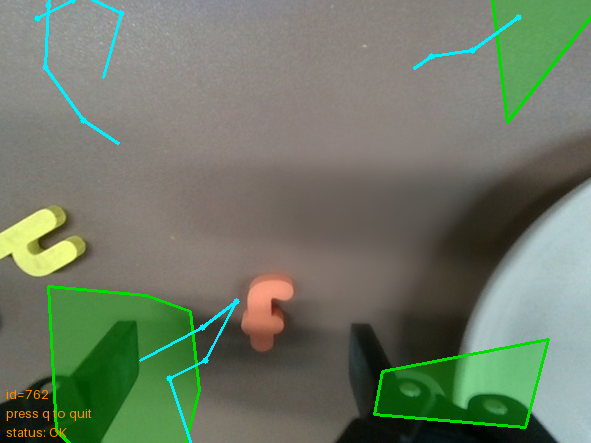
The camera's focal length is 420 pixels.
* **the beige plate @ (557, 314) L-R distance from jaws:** 12 cm right
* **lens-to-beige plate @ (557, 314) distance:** 16 cm
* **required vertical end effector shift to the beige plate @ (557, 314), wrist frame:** 1 cm up
